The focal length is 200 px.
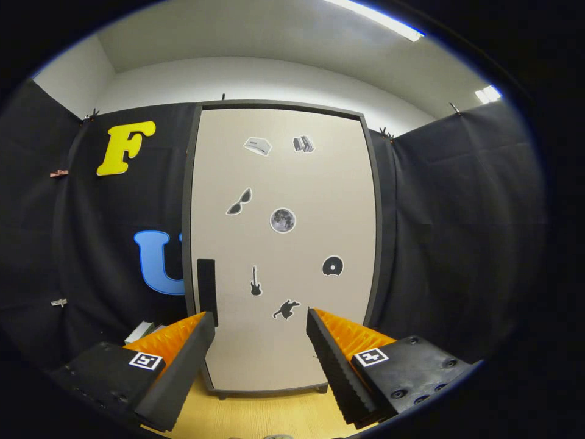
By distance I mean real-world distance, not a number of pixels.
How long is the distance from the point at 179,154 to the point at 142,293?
0.689 meters

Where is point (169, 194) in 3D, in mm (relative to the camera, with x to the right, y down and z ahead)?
(-474, -120, 667)

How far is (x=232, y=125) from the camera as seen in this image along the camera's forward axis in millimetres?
319

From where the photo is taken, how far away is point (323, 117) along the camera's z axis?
0.357 metres

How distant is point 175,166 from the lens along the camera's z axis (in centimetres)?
67.9

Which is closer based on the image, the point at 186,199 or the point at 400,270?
the point at 186,199

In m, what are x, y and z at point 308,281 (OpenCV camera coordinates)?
(0.029, 0.121, 0.326)

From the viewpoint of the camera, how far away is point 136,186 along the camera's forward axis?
0.616m

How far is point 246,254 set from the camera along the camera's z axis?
12.13 inches

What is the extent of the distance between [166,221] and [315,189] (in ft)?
2.012

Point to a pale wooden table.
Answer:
(255, 414)

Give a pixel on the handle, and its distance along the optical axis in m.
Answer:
(206, 291), 0.288 m

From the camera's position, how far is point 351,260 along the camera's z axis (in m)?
0.345

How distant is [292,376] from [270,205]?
427 millimetres

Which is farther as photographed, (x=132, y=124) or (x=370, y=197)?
(x=132, y=124)

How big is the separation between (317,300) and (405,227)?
0.966 m

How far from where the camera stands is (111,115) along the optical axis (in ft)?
1.806

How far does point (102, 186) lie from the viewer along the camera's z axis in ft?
1.799

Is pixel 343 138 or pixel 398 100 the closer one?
pixel 343 138
